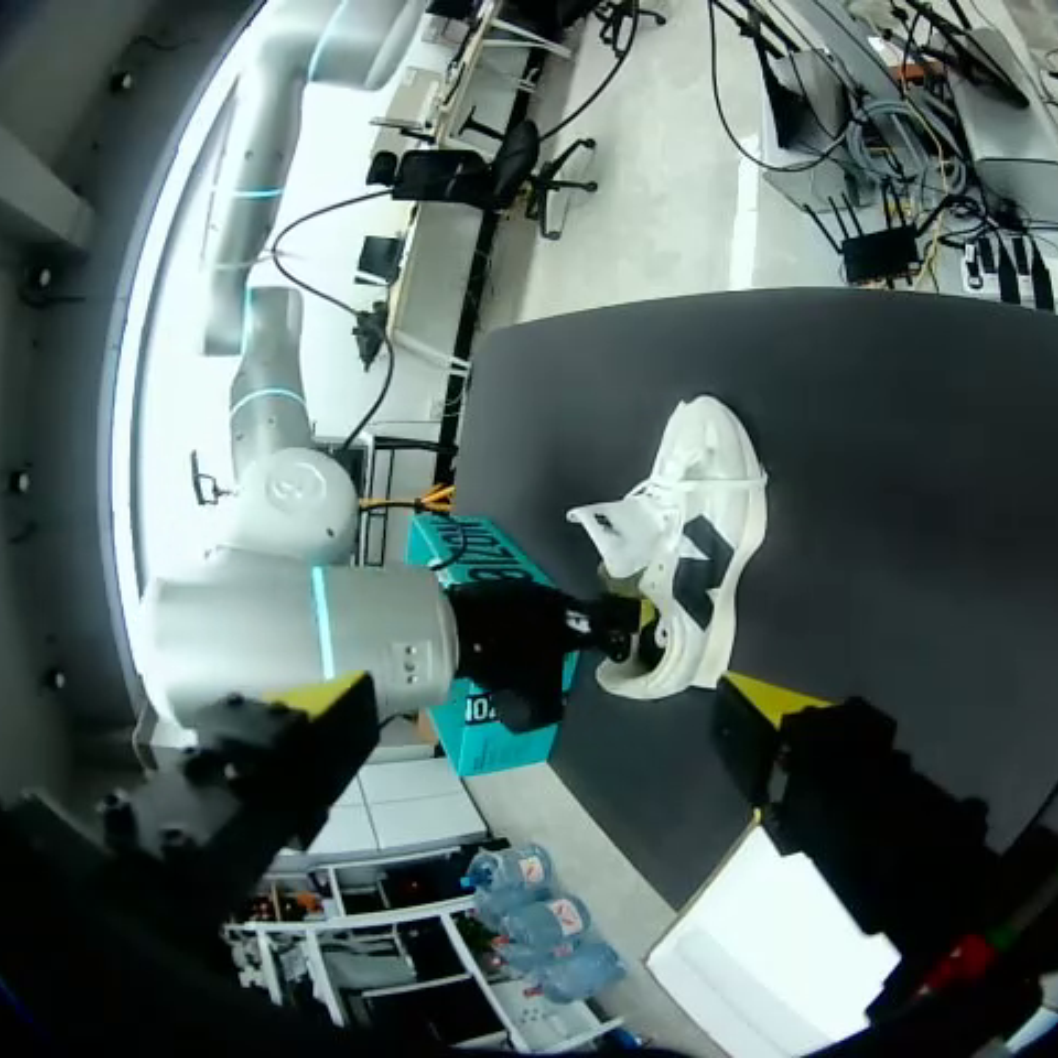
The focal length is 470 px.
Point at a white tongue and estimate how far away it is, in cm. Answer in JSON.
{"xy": [622, 527], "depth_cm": 34.9}
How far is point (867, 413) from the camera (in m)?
0.295
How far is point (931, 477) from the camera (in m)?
0.247
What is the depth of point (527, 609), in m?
0.302
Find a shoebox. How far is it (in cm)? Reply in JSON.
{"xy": [479, 748], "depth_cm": 60.9}
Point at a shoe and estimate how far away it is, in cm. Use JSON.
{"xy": [686, 530], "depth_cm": 37.2}
